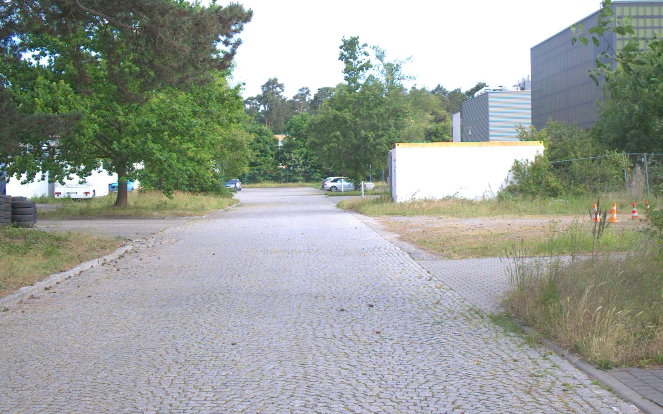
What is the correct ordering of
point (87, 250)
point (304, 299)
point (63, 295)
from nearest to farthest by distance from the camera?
point (304, 299), point (63, 295), point (87, 250)

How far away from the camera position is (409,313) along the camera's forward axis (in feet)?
44.1

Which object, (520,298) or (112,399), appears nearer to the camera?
(112,399)

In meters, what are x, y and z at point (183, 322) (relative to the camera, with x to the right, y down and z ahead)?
(-1.57, 1.28, 12.73)

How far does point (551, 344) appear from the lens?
1104 centimetres

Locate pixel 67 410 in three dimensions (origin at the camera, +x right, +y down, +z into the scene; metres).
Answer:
(-1.78, 1.40, 8.05)

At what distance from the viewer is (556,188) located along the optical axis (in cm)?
4767

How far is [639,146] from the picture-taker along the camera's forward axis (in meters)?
49.0

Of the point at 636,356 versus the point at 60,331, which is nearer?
the point at 636,356

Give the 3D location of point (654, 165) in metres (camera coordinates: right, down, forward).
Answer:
(11.82, -1.36, 42.98)

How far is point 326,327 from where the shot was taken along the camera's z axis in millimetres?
12257

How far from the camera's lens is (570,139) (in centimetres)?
5081

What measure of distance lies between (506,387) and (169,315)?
5.57 metres

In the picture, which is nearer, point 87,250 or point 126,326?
point 126,326

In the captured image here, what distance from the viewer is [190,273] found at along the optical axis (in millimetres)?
19564

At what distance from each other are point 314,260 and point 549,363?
457 inches

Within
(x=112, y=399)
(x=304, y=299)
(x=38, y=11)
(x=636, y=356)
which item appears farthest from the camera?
(x=38, y=11)

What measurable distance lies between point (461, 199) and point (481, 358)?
36.2m

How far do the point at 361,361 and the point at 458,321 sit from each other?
2927 millimetres

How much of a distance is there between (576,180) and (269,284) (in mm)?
32485

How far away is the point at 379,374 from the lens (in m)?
9.34

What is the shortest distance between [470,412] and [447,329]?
168 inches

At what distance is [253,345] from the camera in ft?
35.7
